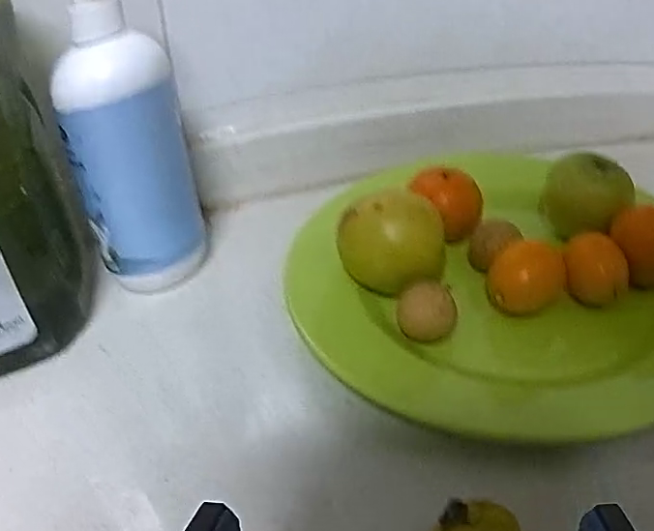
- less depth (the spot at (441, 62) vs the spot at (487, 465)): The spot at (487, 465).
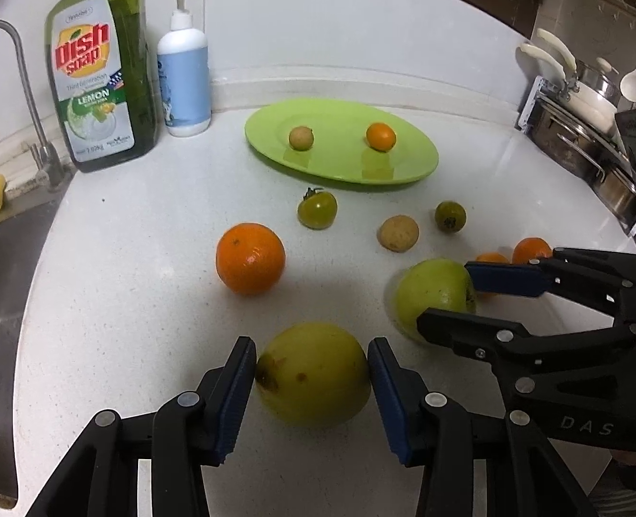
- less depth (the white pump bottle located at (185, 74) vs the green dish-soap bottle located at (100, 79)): The green dish-soap bottle.
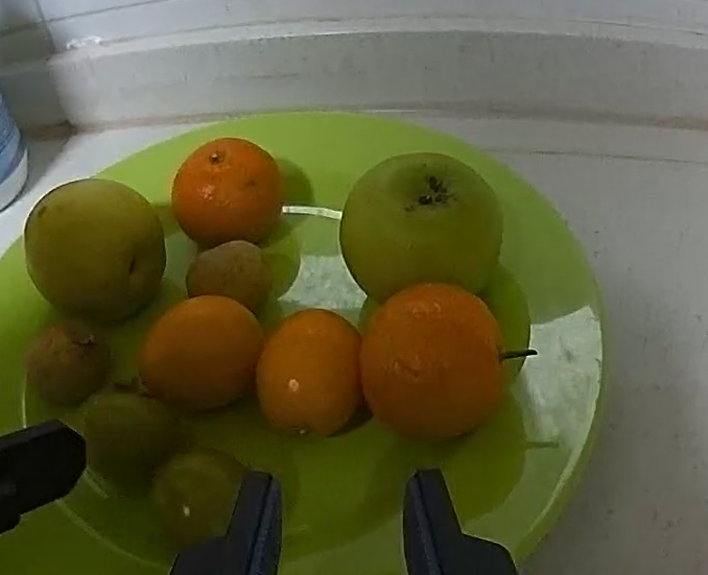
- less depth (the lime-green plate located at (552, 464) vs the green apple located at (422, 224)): The lime-green plate.
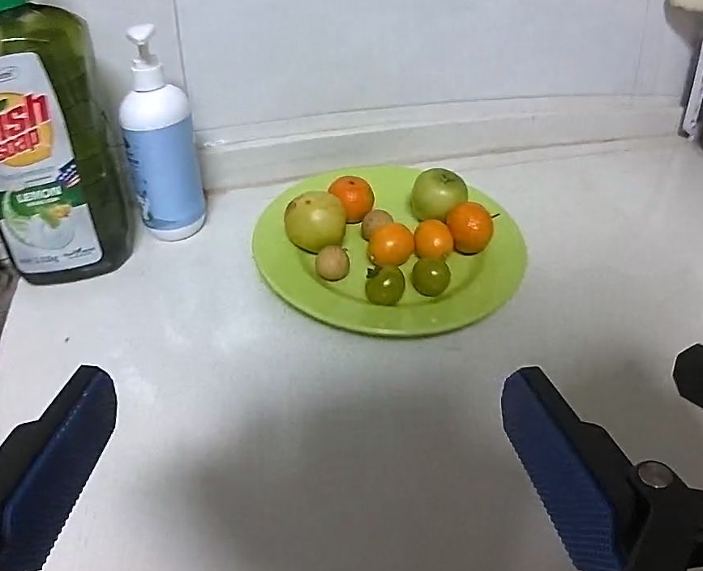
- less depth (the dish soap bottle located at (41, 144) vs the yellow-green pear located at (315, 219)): The dish soap bottle.
